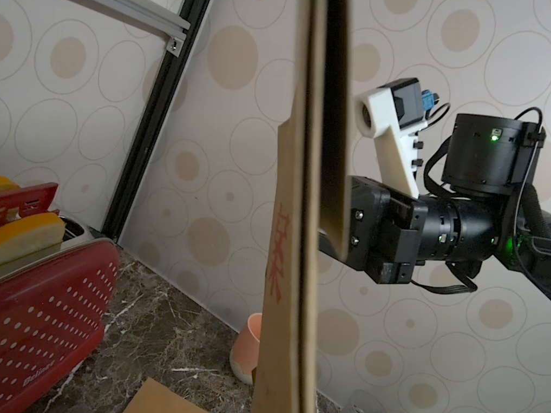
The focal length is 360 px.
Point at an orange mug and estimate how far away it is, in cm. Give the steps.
Pixel: (244, 355)
Edges: (240, 380), (249, 316)
Span in the image = sqrt((249 - 240)^2 + (380 - 316)^2) = 65 px
Actual span: about 11.2 cm
Distance = focal length * actual span / span in the image = 360 * 11.2 / 65 = 62.0 cm
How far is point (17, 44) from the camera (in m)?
0.458
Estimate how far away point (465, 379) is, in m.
0.745
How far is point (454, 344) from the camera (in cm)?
73.1
